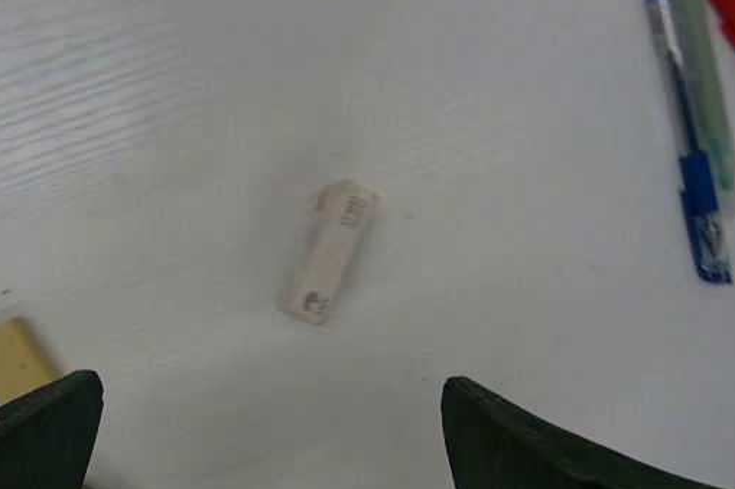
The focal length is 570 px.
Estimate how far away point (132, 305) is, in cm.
22.9
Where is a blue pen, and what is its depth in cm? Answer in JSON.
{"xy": [701, 202], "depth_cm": 25.7}
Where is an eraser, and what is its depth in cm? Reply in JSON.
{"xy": [344, 209], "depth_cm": 20.8}
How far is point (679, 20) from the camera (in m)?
0.245
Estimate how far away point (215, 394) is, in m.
0.240
